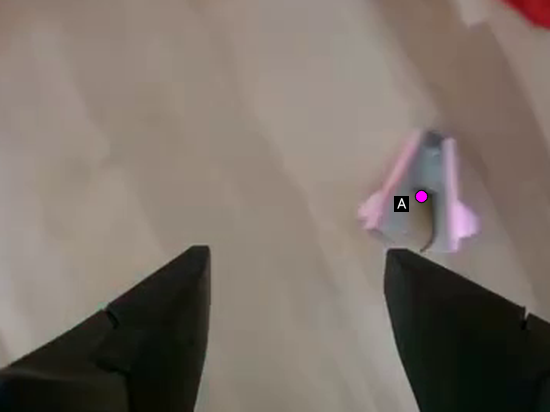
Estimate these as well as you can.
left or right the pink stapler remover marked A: Right
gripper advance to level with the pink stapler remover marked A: 0.132 m
